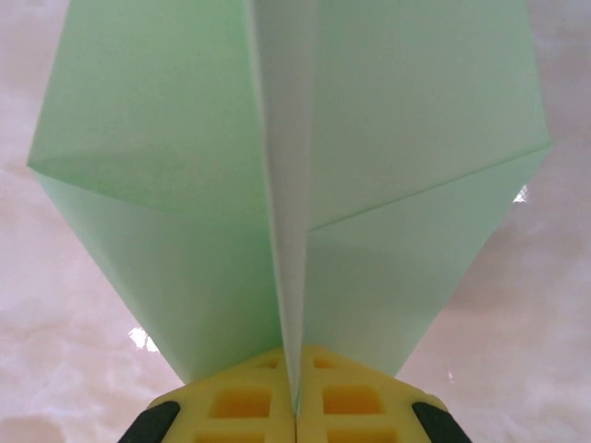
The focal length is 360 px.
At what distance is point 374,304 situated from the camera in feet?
0.310

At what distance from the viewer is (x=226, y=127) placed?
3.31 inches

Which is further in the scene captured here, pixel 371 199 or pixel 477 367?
pixel 477 367

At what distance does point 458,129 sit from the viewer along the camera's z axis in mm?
85

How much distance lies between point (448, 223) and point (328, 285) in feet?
0.115

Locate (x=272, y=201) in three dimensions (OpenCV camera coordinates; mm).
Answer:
(-6, -6, 89)

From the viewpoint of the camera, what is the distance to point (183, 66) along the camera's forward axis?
0.080 meters

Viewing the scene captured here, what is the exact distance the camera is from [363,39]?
80 millimetres

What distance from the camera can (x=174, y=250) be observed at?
93mm

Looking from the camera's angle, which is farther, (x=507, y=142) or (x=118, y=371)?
(x=118, y=371)

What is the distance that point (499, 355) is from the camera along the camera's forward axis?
112mm

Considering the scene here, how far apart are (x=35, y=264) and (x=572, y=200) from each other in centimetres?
16.0

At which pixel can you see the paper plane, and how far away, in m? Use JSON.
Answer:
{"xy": [398, 184], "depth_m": 0.085}

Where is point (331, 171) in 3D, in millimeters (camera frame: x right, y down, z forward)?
(8, -13, 84)

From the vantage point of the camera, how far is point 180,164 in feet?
0.281
